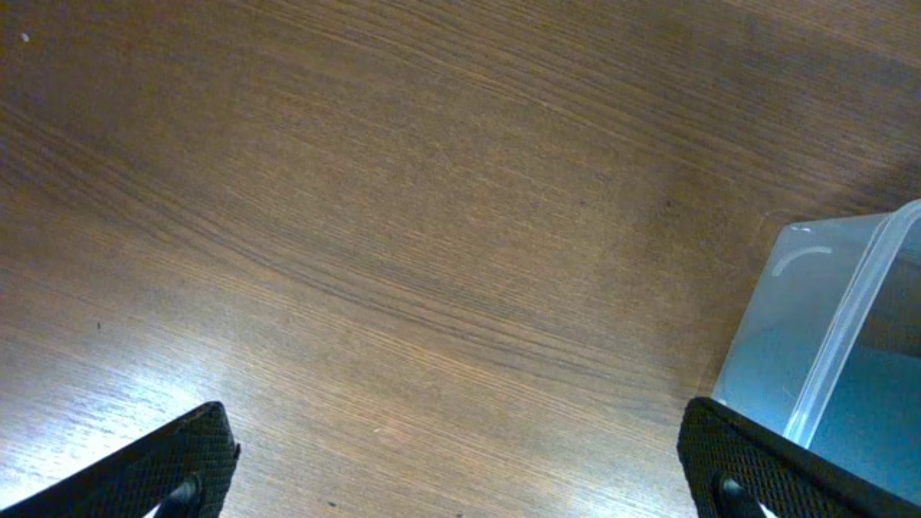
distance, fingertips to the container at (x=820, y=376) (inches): 7
